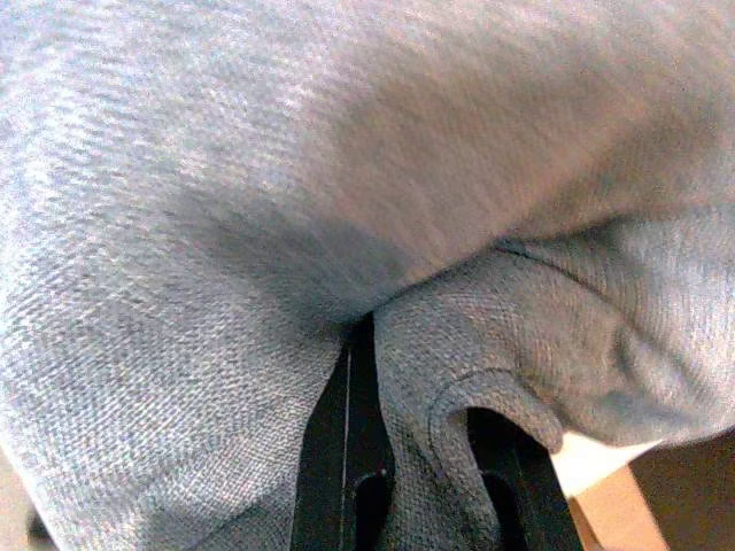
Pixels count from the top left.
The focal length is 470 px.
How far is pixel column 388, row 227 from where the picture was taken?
6.8 cm
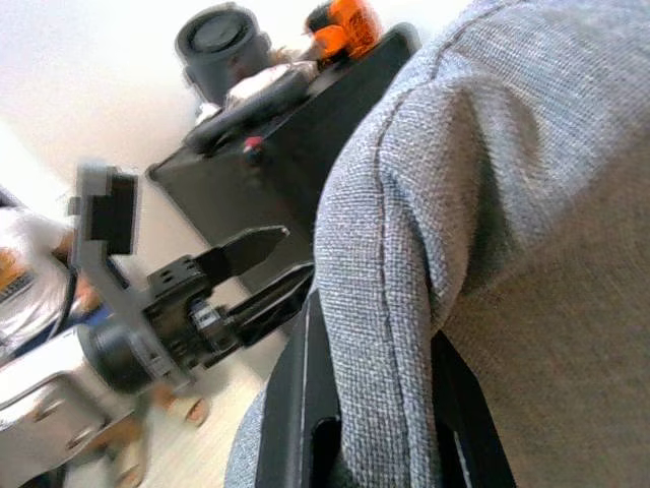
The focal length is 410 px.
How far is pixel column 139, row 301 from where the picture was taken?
20.3 cm
